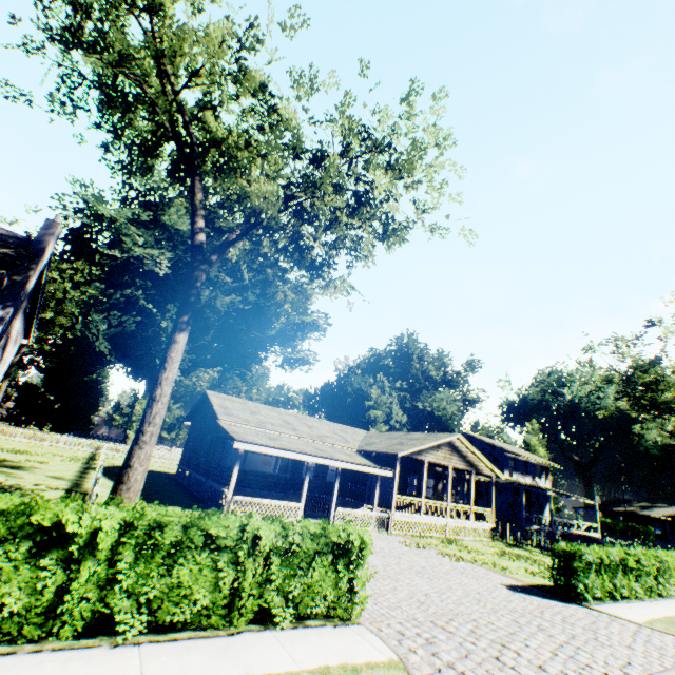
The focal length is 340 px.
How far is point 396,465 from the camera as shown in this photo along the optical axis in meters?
21.4

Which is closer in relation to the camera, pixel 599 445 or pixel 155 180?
pixel 155 180

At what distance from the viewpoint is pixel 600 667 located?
726 centimetres

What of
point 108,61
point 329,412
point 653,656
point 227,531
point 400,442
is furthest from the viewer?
point 329,412

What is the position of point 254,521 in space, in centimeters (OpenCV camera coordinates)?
(-163, 363, 665)

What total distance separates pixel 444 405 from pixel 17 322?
50.1m

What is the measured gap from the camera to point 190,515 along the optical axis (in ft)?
19.5

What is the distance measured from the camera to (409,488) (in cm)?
3256

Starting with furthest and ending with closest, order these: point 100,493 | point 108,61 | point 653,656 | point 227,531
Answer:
point 100,493
point 108,61
point 653,656
point 227,531

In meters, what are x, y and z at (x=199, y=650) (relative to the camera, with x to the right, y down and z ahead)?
(-2.13, 4.83, 5.21)

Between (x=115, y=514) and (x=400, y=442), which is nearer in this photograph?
(x=115, y=514)

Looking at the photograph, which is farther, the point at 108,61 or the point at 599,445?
the point at 599,445

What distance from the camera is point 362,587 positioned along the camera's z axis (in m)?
7.53

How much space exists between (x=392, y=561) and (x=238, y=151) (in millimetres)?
18652

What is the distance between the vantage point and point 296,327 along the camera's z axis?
5053 centimetres

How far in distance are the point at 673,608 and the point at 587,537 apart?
451 inches

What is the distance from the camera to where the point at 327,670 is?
529 cm

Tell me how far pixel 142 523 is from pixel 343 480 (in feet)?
68.2

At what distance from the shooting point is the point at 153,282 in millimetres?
43781

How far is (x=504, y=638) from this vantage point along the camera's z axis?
7.81 meters

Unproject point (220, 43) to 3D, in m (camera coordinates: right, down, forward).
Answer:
(-3.66, -9.23, 10.61)

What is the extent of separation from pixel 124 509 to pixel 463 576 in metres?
12.8

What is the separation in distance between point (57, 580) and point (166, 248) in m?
39.9
